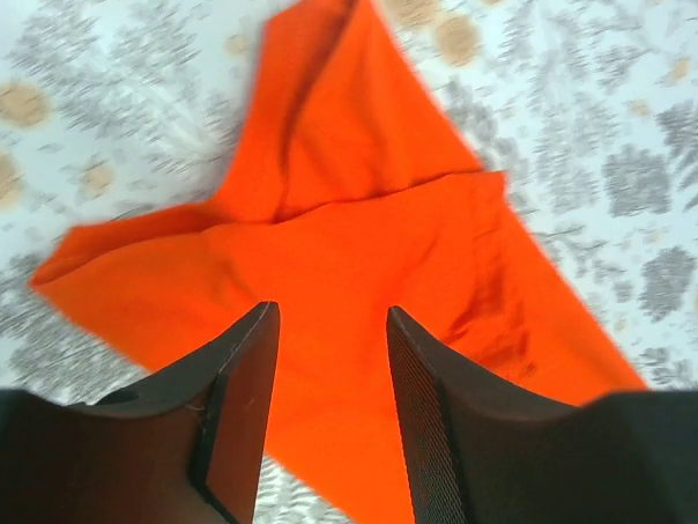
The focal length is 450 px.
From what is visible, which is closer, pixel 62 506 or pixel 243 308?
pixel 62 506

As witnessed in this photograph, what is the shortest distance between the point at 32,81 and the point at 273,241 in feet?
0.44

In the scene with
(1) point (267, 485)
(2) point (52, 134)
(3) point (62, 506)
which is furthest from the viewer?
(1) point (267, 485)

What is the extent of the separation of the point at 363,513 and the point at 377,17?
308 millimetres

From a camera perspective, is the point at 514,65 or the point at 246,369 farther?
the point at 514,65

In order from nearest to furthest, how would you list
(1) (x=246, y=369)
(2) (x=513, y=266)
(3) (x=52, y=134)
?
(1) (x=246, y=369) → (3) (x=52, y=134) → (2) (x=513, y=266)

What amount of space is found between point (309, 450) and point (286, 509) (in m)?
0.05

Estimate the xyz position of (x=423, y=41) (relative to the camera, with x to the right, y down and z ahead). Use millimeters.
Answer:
(43, -128, 263)

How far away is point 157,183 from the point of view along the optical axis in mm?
231

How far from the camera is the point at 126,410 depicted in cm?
6.3

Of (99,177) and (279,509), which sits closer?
(99,177)

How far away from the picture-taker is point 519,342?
1.045ft

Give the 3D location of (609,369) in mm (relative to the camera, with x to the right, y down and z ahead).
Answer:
(204, 84, 359)

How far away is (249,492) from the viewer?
0.334 feet

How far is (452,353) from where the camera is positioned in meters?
0.10

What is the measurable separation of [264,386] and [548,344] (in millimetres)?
270

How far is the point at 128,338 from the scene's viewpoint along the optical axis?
0.23m

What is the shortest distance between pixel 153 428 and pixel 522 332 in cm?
30.7

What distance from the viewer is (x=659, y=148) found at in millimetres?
338

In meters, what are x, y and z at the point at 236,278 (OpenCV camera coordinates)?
(-0.060, 0.009, 0.240)

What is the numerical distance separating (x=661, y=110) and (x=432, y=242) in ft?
0.68

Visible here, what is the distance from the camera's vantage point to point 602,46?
30.5 cm

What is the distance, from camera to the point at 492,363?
0.31 meters
